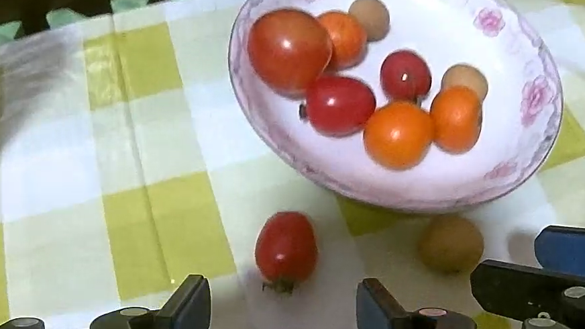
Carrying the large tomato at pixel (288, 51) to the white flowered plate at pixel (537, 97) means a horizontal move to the right in the frame.
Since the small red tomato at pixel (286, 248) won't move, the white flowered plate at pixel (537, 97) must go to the left in the image to meet it.
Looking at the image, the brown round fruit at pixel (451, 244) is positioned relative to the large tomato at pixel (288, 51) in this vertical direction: down.
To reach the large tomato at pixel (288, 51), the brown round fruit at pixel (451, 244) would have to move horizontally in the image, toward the left.
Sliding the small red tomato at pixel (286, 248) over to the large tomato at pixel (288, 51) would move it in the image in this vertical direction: up.
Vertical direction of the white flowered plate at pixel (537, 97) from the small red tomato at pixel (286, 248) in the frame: up
